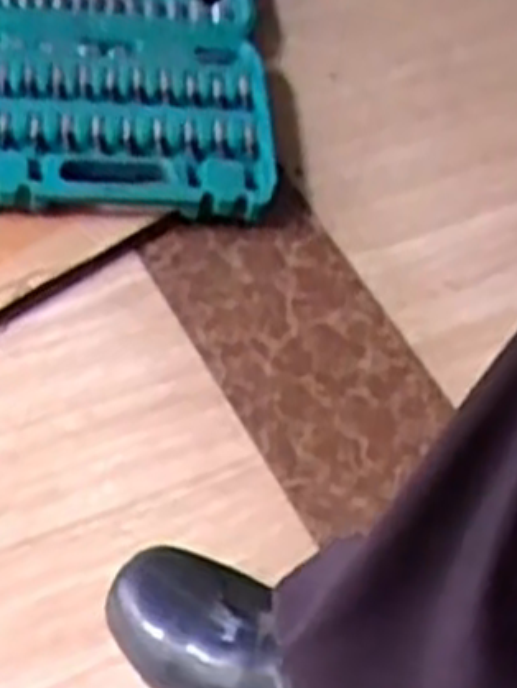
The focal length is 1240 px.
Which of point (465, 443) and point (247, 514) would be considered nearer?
point (465, 443)

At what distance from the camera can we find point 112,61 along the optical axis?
1.020 metres

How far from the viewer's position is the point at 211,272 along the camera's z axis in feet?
3.134

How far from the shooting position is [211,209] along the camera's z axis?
97.3cm

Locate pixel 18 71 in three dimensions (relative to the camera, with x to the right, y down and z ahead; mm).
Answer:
(-189, -213, 997)

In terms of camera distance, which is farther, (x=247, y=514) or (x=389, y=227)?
(x=389, y=227)

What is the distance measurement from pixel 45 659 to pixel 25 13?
1.811 feet

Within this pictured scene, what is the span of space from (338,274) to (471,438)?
20.13 inches

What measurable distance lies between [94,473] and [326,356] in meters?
0.202

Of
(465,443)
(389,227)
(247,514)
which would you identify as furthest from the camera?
(389,227)

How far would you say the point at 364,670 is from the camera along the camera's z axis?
527mm

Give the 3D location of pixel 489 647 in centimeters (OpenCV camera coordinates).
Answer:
(9.4, 12.3, 50.4)

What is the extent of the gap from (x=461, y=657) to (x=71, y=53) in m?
0.664

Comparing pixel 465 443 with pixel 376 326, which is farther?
pixel 376 326

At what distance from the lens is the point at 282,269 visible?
962 mm

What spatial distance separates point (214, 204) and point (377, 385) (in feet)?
0.618

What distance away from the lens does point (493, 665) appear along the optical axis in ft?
1.664

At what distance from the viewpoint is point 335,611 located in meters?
0.522

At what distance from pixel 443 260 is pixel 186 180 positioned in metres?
0.211

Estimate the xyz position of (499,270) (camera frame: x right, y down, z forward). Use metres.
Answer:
(0.194, -0.057, 1.046)

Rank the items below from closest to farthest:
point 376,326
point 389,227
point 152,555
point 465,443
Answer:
point 465,443
point 152,555
point 376,326
point 389,227

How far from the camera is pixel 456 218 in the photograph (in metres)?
1.058

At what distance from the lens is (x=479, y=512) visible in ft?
1.552
